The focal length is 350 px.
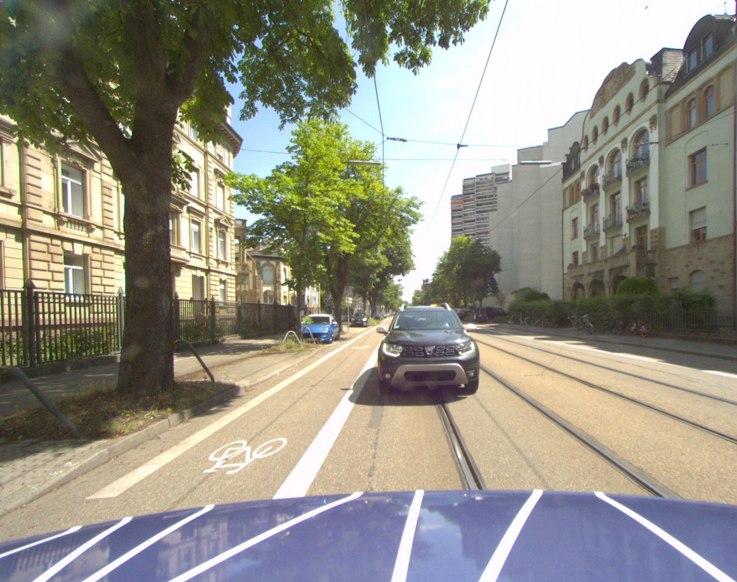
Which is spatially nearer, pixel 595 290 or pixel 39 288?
pixel 39 288

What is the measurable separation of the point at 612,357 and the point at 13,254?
71.2ft

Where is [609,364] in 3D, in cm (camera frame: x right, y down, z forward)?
(710, 213, 919)

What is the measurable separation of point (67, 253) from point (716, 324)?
2909 centimetres

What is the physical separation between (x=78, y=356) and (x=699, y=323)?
82.5ft

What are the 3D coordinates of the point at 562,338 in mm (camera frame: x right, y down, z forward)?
(10785, 2610, 17835)

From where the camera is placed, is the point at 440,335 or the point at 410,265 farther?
the point at 410,265

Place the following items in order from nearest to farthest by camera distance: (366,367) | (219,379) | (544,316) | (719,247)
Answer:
1. (219,379)
2. (366,367)
3. (719,247)
4. (544,316)

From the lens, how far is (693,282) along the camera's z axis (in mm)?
18711

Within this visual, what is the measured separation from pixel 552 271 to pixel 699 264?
23.7 meters

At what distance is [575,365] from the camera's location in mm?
9044

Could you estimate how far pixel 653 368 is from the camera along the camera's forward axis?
27.0ft

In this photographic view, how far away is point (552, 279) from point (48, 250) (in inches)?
1725

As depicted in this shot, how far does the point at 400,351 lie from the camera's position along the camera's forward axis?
564 centimetres

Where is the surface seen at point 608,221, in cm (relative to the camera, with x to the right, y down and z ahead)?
(1921, -560, 2579)

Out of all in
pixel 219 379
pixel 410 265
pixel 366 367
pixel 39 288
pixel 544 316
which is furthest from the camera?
pixel 410 265

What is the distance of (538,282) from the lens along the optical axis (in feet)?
160

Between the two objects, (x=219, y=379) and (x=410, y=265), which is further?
(x=410, y=265)

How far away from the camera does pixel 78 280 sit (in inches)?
713

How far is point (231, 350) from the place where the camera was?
1521 cm

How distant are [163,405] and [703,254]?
26.0 metres

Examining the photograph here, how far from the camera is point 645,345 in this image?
12.5m

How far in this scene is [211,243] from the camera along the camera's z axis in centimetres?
2835
